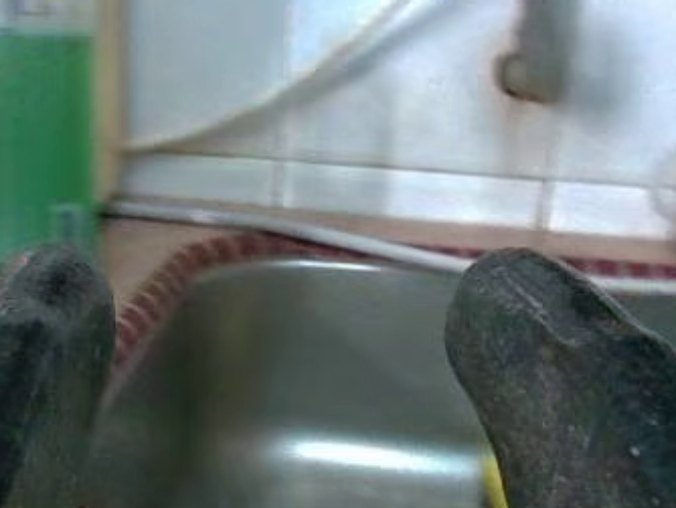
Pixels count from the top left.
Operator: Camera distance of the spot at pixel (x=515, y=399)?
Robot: Approximately 9.3 cm.
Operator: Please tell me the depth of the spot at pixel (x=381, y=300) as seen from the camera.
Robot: Approximately 52.4 cm.
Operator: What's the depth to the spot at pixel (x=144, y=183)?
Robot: Approximately 59.2 cm.
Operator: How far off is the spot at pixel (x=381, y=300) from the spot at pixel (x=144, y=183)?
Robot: Approximately 20.0 cm.
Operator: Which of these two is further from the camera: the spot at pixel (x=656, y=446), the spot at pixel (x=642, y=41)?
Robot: The spot at pixel (x=642, y=41).
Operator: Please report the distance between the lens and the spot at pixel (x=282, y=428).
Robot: Approximately 53.0 cm.
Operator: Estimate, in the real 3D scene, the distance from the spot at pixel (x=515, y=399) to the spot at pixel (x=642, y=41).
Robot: Approximately 52.2 cm.
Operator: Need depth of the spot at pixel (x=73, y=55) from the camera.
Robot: Approximately 34.0 cm.
